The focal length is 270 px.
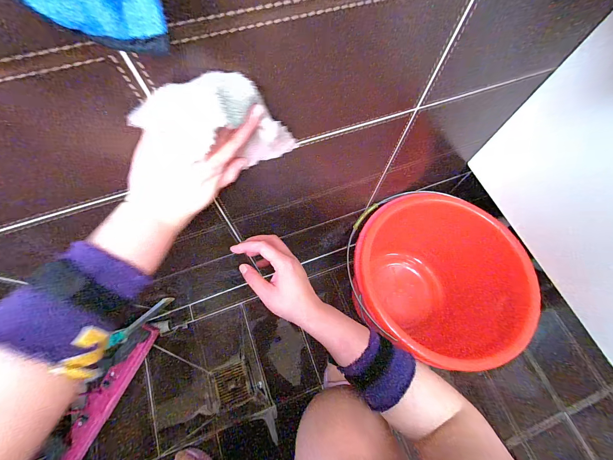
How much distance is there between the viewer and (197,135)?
0.231 m

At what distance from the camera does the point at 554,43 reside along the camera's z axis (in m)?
0.373

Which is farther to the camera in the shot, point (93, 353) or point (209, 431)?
point (209, 431)

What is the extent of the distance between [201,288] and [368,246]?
0.550 metres

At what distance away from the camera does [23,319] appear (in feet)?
0.613

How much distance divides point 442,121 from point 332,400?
572 mm

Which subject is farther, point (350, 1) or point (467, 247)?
point (467, 247)

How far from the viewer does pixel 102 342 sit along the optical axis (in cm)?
22.2

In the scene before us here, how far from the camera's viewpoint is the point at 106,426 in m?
0.718

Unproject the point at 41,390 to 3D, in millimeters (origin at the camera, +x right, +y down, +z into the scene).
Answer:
(-184, 112, 186)

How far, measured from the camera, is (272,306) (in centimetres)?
35.1

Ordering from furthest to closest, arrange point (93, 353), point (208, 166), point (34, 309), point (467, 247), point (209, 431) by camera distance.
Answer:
point (209, 431) > point (467, 247) > point (208, 166) > point (93, 353) > point (34, 309)

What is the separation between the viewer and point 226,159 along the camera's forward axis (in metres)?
0.284

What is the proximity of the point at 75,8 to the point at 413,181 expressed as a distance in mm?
664

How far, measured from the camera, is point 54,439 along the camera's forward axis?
2.082ft

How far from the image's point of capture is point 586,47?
1.312ft

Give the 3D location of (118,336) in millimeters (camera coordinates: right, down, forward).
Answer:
(-505, 285, 714)

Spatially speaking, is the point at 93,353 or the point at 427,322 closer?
the point at 93,353

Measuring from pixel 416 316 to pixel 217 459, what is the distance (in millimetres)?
664

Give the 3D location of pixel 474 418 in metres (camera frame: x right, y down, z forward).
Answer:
(0.192, 0.216, 0.304)

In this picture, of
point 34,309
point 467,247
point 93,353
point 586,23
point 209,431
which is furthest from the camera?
point 209,431

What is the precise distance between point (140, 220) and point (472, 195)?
0.666 m

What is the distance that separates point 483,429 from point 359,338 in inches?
6.25
